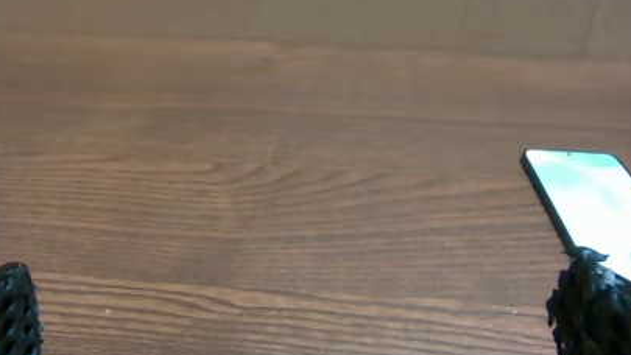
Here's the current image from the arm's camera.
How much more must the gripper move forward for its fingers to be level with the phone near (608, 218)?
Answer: Roughly 20.9 cm.
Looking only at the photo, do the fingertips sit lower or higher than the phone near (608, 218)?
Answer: Lower.
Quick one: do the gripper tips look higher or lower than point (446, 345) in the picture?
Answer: Higher.
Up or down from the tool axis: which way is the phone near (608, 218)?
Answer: Down.
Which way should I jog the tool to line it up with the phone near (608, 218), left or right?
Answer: Right.
